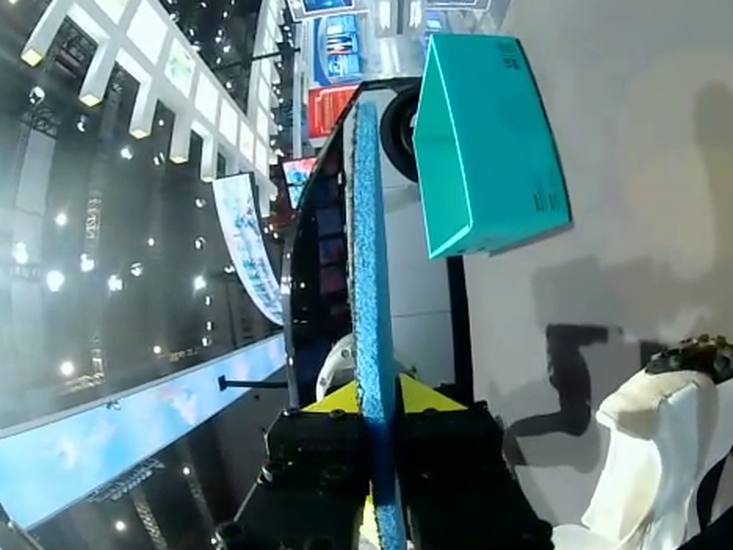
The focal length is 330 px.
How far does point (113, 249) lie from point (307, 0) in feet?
20.766

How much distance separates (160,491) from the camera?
440.8cm

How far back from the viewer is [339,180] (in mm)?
2777

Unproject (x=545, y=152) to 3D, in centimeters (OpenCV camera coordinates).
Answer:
(23.1, -15.7, 36.4)

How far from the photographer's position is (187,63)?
530.0 centimetres

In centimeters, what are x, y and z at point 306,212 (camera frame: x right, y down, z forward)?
(-50.9, -52.2, 272.6)

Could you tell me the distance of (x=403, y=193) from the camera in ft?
8.935

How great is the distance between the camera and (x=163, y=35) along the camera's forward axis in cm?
435.7

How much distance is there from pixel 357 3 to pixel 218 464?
10.281 m

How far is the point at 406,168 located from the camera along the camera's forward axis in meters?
2.721

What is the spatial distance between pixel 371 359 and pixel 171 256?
676.2 cm

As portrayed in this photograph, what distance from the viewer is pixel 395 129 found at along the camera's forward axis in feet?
8.875

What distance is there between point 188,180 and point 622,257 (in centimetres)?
722.8

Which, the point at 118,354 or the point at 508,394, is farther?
the point at 118,354

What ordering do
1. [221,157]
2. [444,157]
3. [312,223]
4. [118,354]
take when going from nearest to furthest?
[444,157] < [312,223] < [118,354] < [221,157]

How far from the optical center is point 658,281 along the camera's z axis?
0.697 feet

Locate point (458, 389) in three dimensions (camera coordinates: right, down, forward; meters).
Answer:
(0.745, 0.954, 2.566)

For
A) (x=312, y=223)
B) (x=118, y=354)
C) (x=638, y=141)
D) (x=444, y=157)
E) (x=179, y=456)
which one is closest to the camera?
(x=638, y=141)

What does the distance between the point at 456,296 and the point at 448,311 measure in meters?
0.135

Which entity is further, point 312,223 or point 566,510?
point 312,223

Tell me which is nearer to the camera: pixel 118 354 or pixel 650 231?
pixel 650 231

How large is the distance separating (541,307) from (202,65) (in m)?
8.148

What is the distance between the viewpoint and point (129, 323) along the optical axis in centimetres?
467.5
